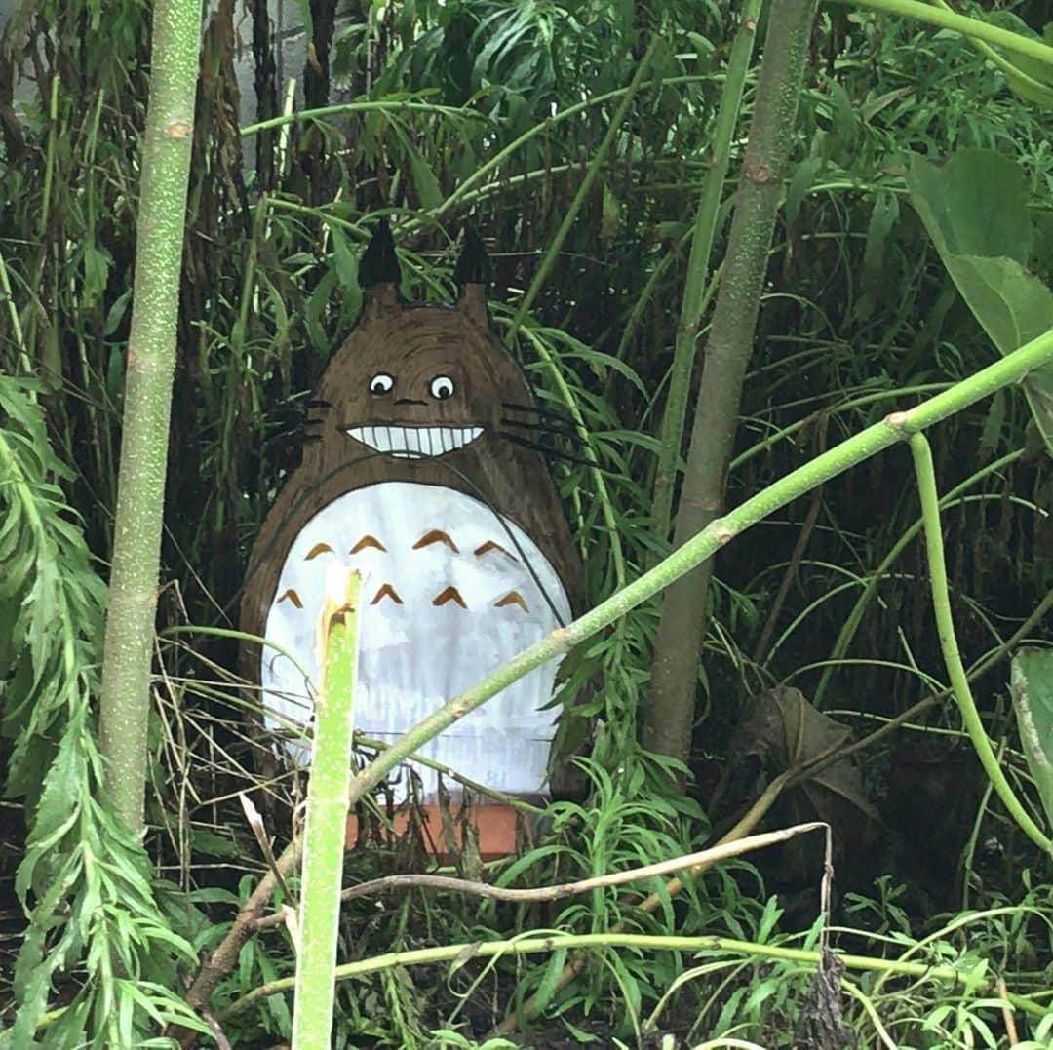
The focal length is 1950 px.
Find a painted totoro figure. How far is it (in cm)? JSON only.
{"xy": [422, 533], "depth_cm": 195.0}
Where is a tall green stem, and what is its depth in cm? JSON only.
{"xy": [580, 192], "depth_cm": 195.5}
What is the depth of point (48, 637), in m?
1.556
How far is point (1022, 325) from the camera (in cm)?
155.0
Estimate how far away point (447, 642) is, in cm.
195.8
